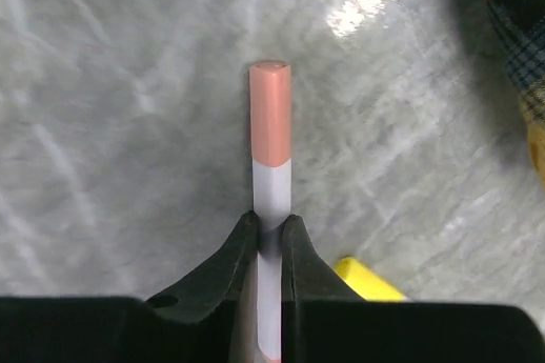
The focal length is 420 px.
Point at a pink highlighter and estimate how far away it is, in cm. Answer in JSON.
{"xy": [270, 77], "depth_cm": 11.9}
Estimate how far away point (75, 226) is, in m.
0.150
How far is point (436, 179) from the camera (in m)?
0.150
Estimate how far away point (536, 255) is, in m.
0.168
